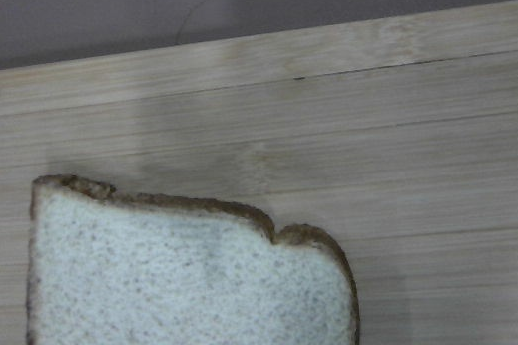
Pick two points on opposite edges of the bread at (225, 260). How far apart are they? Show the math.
True size ~ 12.9 cm
Endpoints: (30, 260), (345, 260)
Size in the image = 345 - 30 = 315 px
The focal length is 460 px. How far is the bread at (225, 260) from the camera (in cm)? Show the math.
Distance = focal length * true size / size in the image = 460 * 12.9 / 315 = 18.8 cm
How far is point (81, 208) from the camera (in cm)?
18.5
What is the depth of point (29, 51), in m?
0.214
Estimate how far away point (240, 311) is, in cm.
18.2
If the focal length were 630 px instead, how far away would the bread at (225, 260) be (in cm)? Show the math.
Distance = focal length * true size / size in the image = 630 * 12.9 / 315 = 25.8 cm
